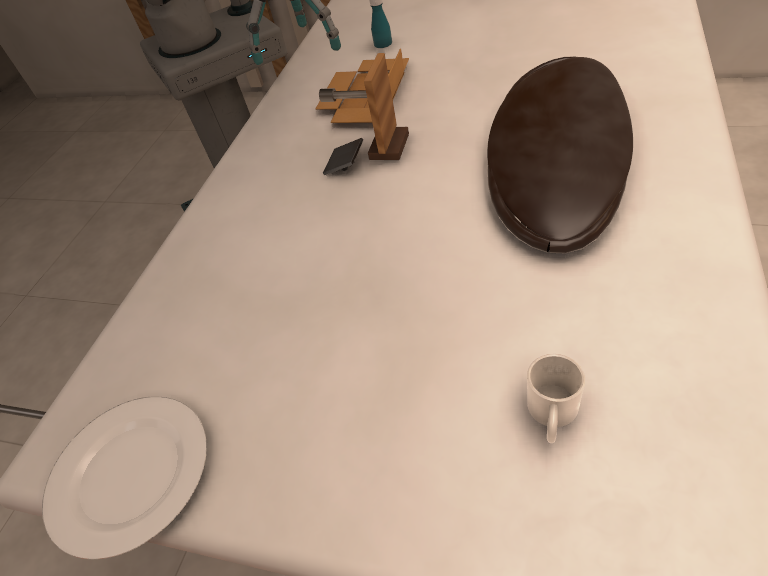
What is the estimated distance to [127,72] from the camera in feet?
10.86

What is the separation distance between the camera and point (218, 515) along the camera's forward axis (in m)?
0.75

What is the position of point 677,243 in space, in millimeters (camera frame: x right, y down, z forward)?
(489, -74, 931)

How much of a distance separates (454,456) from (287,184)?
2.380 feet

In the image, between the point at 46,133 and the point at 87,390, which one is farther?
the point at 46,133

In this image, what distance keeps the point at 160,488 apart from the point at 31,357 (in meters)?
1.64

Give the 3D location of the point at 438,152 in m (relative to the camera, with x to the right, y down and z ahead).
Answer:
(0.118, -0.294, 1.212)

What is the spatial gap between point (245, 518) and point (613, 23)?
4.782 feet

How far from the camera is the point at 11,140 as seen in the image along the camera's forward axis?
3302 millimetres

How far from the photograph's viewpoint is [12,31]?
3.29 m

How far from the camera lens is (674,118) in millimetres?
1153

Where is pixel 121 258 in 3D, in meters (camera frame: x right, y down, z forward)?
(-1.123, -0.126, 2.390)

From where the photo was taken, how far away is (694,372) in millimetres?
773

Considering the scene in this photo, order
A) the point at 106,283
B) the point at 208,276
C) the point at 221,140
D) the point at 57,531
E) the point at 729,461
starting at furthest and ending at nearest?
1. the point at 106,283
2. the point at 221,140
3. the point at 208,276
4. the point at 57,531
5. the point at 729,461

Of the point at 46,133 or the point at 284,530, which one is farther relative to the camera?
the point at 46,133

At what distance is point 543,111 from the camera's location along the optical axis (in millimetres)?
1162

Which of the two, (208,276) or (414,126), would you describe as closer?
(208,276)

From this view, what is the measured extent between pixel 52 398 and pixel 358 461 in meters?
1.62

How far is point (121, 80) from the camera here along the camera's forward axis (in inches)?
132.55

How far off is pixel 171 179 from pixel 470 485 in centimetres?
244.9

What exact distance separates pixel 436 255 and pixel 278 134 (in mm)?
600

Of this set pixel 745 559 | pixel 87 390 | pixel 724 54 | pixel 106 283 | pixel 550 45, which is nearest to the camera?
pixel 745 559

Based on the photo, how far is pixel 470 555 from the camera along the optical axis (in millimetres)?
665
